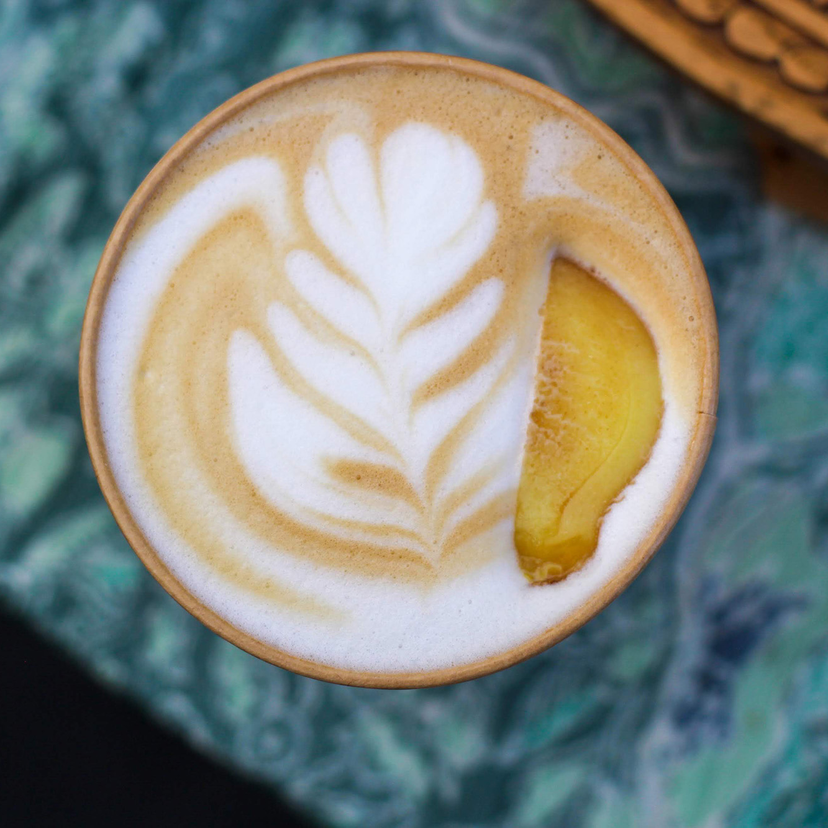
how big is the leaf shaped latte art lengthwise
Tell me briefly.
Maybe 56 millimetres.
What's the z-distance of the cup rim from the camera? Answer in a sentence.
It's 159 millimetres away.
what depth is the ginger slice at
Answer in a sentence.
The camera is 162 millimetres from the ginger slice.
